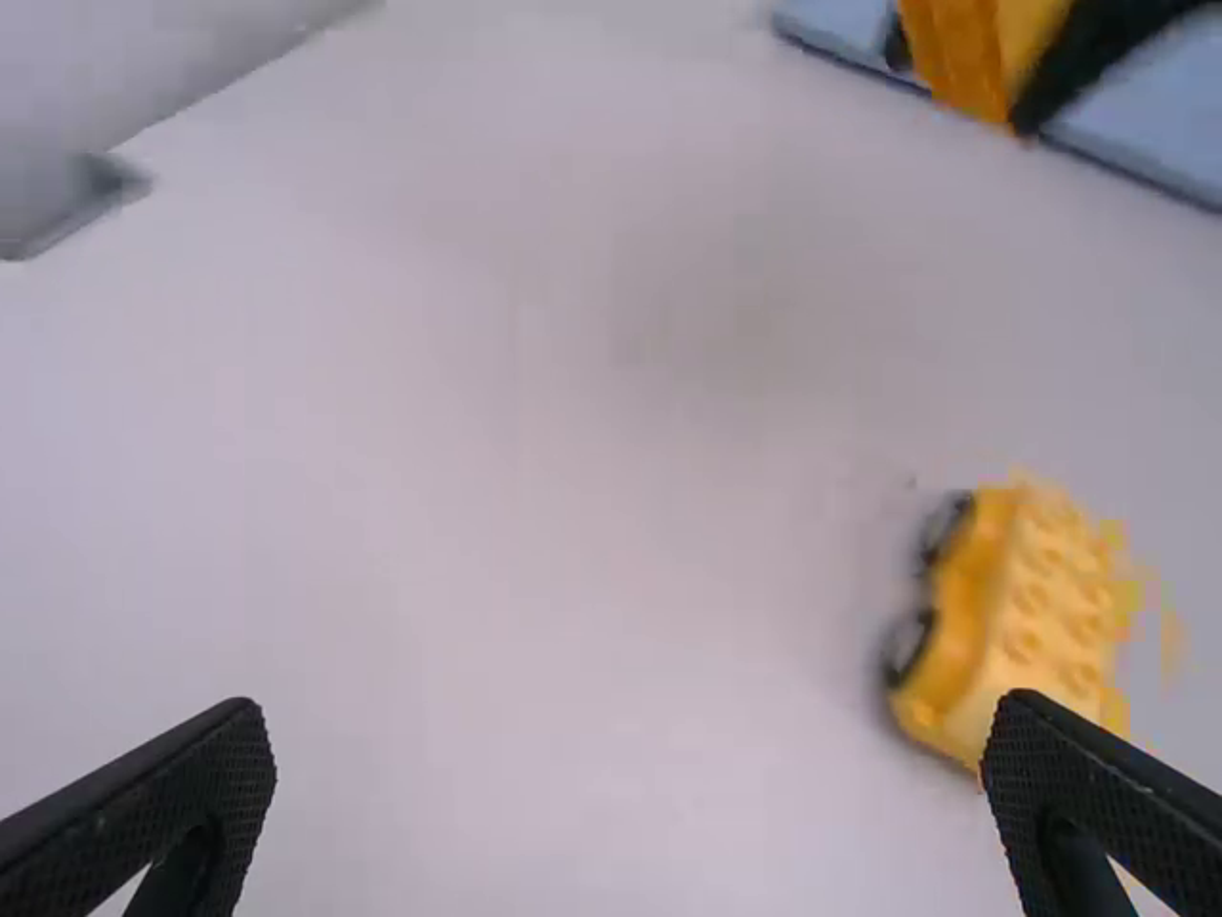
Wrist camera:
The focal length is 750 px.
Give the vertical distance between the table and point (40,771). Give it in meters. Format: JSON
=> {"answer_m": 0.000}
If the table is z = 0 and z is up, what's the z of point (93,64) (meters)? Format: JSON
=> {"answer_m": 0.020}
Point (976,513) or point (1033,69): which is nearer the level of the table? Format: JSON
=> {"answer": "point (976,513)"}
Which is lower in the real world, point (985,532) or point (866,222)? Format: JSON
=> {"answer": "point (866,222)"}
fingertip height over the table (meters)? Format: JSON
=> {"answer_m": 0.117}
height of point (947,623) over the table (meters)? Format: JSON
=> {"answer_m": 0.031}
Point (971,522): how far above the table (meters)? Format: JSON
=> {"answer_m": 0.029}
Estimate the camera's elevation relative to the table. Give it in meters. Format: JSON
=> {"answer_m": 0.214}
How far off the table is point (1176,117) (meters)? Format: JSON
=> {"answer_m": 0.025}
